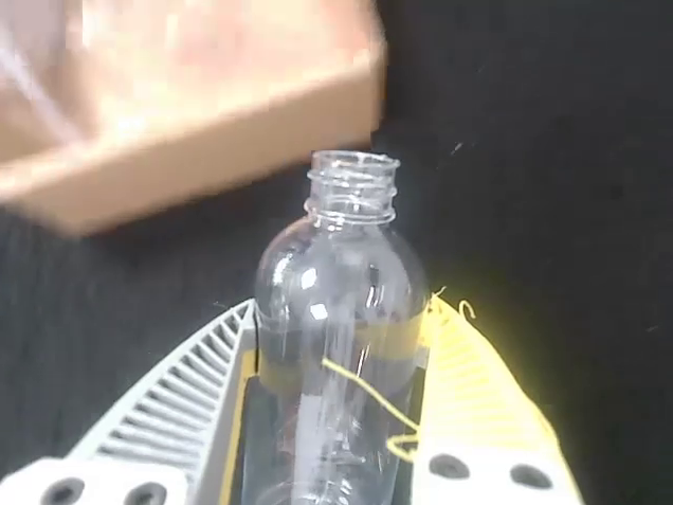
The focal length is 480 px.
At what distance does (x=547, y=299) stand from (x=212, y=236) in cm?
15.8

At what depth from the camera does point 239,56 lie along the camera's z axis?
254mm

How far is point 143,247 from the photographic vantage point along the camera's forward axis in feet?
0.780

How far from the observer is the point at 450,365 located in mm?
105

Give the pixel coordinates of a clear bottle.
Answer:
(340, 316)

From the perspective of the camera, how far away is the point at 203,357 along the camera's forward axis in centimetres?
10.6

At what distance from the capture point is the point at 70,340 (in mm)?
228

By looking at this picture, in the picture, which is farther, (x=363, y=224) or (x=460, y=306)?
(x=460, y=306)

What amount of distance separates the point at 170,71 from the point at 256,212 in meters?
0.095

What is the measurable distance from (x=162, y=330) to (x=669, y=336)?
22.1cm

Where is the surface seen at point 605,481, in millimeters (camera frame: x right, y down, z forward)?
(105, 89, 192)

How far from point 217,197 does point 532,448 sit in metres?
0.194

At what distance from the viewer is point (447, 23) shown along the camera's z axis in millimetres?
260

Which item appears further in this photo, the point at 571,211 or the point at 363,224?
the point at 571,211

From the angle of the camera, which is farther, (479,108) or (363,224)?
(479,108)

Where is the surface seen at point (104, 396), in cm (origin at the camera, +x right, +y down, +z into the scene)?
(-10.6, 6.6, 21.9)

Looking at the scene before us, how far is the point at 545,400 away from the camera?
20.2 centimetres

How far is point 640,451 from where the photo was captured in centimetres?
19.3
